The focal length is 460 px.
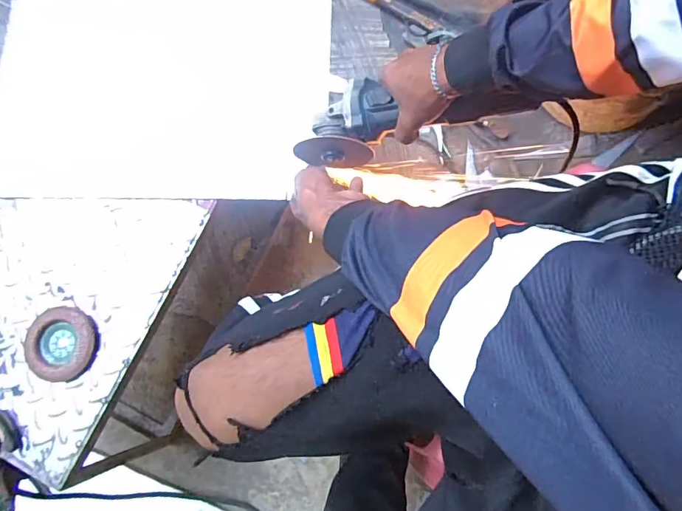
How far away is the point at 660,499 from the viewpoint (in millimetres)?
136

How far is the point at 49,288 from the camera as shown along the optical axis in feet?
1.995

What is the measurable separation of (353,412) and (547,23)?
0.345 m

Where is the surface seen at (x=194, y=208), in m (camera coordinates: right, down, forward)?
(-0.198, -0.063, 0.617)

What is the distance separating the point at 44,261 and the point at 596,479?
0.676 meters

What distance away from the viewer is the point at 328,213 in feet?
1.328

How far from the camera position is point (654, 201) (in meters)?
0.319

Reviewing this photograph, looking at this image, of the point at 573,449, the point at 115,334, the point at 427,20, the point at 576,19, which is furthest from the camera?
the point at 427,20

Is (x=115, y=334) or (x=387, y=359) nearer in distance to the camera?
(x=387, y=359)

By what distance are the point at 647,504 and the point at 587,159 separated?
0.876m

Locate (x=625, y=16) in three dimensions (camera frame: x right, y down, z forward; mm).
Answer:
(208, -174, 334)

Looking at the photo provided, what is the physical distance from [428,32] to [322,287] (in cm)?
77.1

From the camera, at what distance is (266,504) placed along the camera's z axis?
819mm

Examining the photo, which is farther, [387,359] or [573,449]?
[387,359]

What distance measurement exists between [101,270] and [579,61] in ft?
1.950

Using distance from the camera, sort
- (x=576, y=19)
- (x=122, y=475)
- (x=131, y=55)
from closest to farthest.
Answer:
1. (x=576, y=19)
2. (x=131, y=55)
3. (x=122, y=475)

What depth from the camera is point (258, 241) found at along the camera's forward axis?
2.965 feet

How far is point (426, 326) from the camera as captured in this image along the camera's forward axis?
0.250 meters

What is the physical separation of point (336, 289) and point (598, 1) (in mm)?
296

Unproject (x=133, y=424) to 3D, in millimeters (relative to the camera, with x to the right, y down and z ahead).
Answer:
(-389, 318, 859)

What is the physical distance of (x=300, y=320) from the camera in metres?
0.349

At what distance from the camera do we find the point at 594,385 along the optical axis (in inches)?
6.41

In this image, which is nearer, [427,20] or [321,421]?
[321,421]
